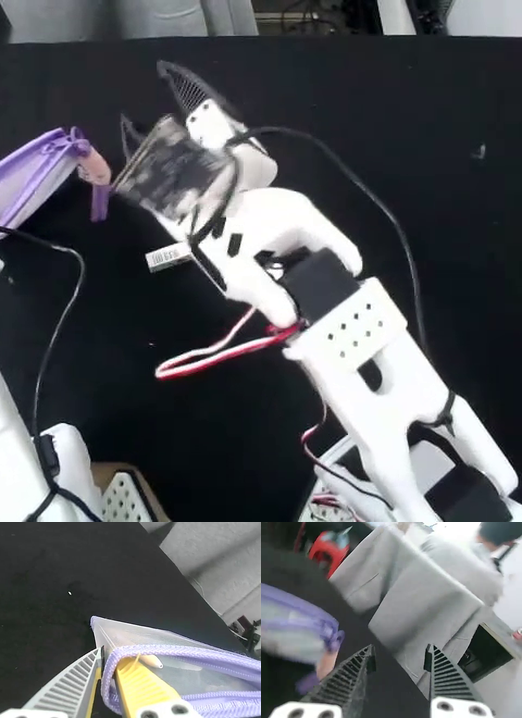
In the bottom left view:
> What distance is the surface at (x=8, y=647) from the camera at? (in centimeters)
Approx. 23.6 cm.
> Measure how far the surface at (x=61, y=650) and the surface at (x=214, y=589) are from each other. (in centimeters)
Approx. 48.8 cm.
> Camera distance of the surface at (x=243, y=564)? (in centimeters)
Approx. 52.4 cm.
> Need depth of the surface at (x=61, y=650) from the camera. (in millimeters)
Approx. 265 mm.
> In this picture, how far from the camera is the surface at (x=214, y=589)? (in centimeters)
Approx. 58.7 cm.
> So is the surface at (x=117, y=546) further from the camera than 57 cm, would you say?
No.
